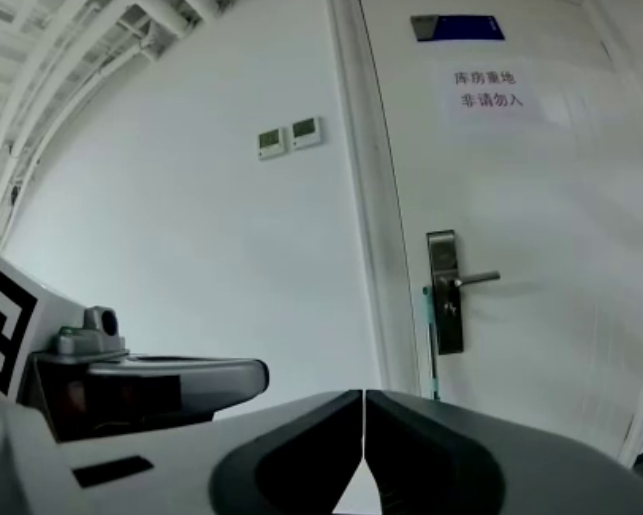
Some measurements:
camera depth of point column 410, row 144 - 23.2 in
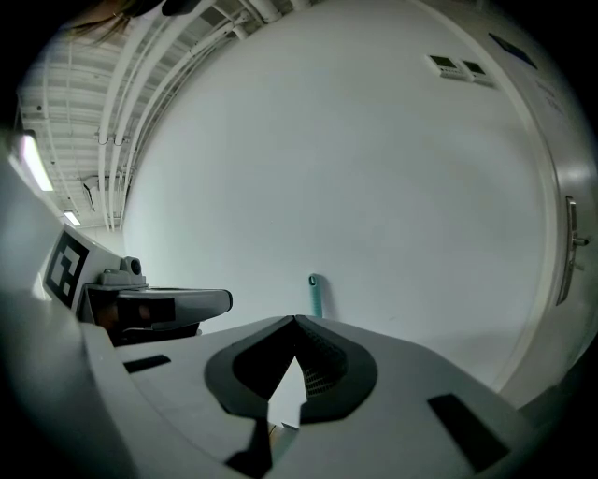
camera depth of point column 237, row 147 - 13.6 in
